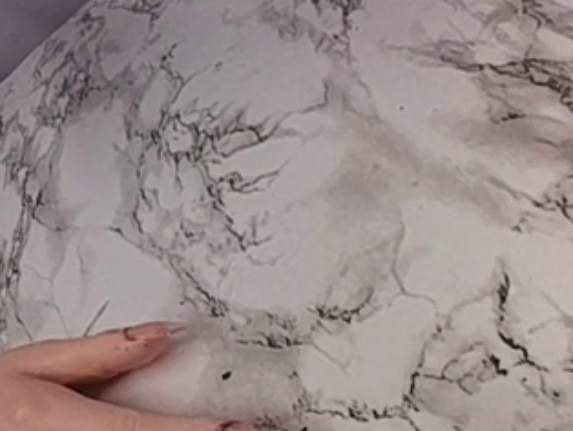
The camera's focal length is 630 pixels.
> The spot at (340, 152) is how far from the camera? (in m)
0.230 metres
> How far is the spot at (340, 152) away from the spot at (281, 302)? (in m)
0.062 metres
> The spot at (176, 302) and the spot at (150, 196): distance? (in m)
0.071 metres
> I'm trying to tell which is farther from the camera, the spot at (150, 196) or the spot at (176, 302).
the spot at (150, 196)
> Which object, the spot at (316, 178) or the spot at (550, 63), has more distance to the camera?
the spot at (316, 178)
> Give me the direct distance from the spot at (358, 198) to the spot at (316, 178). (in m)
0.024 metres
> Compute the depth of the spot at (281, 302) in camera coordinates. (in m)
0.202 metres
> Compute the depth of the spot at (358, 198) in camera coordinates. (in m)
0.211 metres
